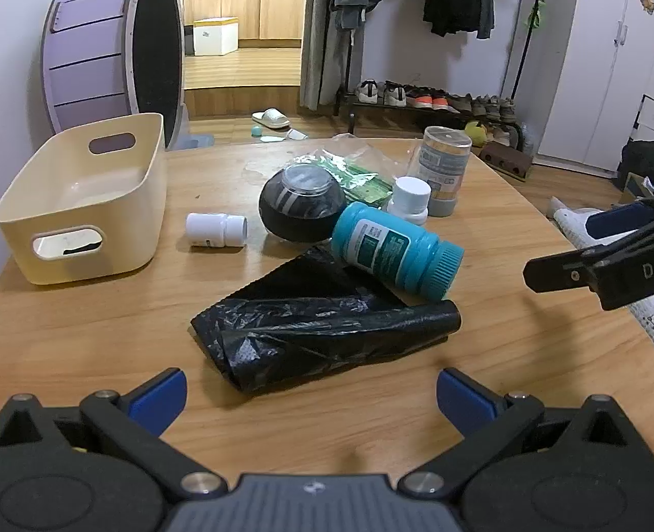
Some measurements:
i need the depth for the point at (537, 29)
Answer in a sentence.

It's roughly 158.4 cm from the lens.

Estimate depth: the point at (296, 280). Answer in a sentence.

I'd say 25.2 cm.

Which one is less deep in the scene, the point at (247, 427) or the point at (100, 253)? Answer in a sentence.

That would be the point at (247, 427).

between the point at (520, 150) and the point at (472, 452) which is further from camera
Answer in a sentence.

It's the point at (520, 150).

